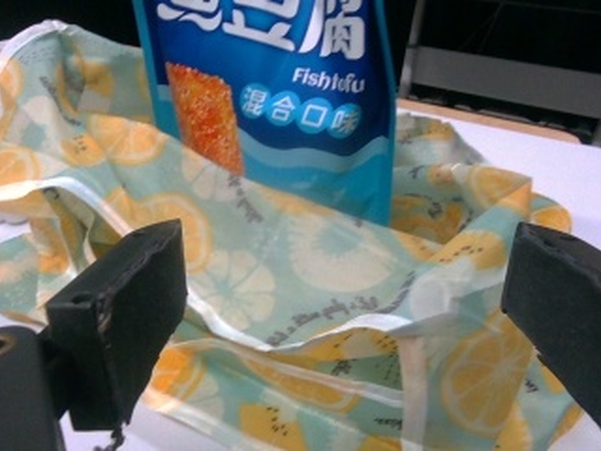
Distance of the spot at pixel (483, 232) from the lens, in cm? Digits only.
Answer:
13.5
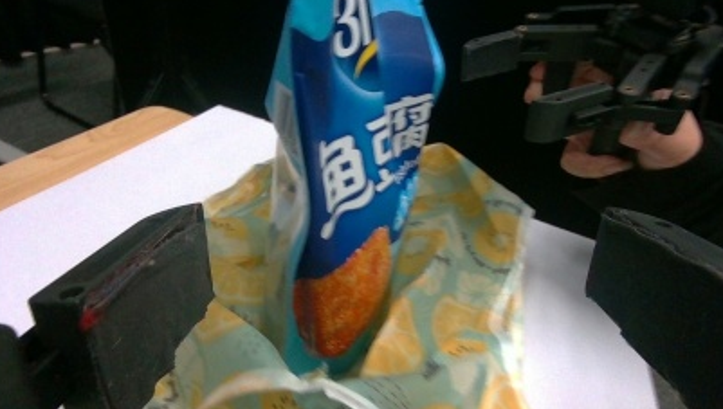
Distance of the spot at pixel (316, 359) from the lens, in cm? Digits only.
Answer:
20.2
